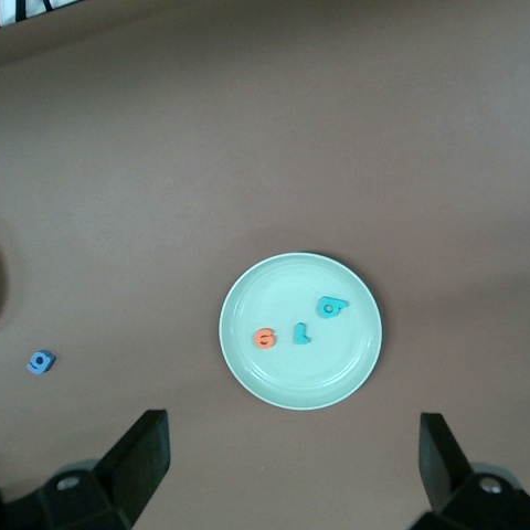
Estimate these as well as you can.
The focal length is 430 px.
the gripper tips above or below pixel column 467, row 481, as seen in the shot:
above
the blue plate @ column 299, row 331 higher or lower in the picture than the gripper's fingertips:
higher
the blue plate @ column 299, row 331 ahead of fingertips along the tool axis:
14.5 inches
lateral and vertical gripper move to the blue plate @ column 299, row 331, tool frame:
0.7 inches left and 2.6 inches down
